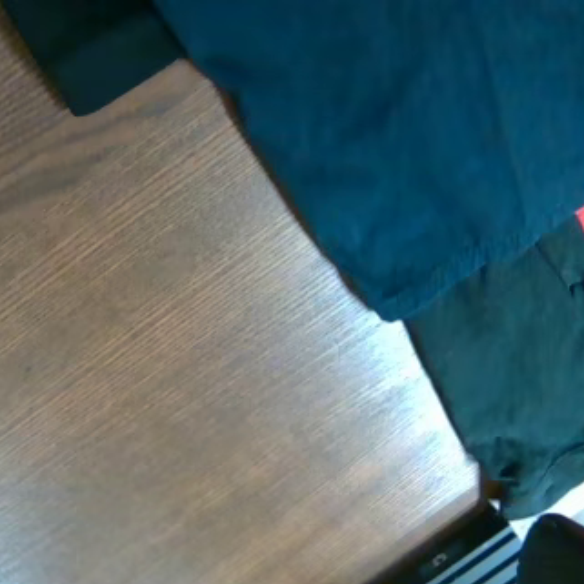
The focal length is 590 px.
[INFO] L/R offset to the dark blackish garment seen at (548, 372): 173 mm to the right
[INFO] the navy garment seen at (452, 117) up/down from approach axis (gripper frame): 47 mm up
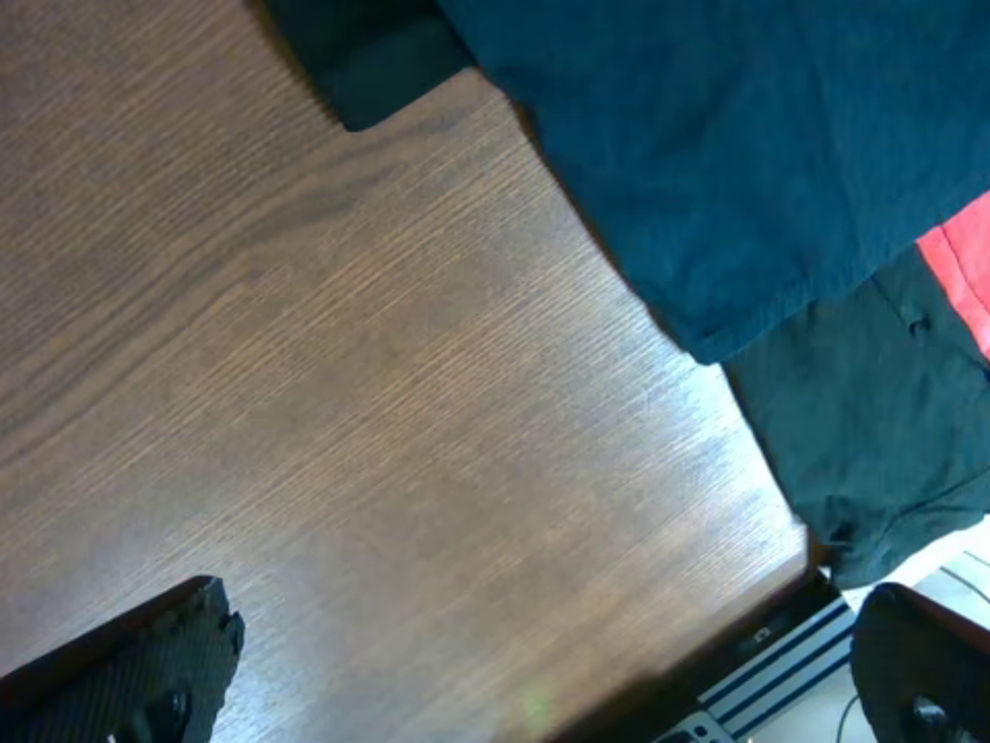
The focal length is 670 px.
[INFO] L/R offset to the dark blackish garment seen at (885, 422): 173 mm to the right
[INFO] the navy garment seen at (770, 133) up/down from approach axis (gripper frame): 47 mm up
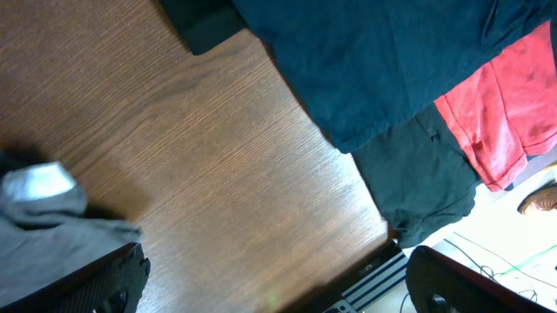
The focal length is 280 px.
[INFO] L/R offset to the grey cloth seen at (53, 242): 204 mm to the left
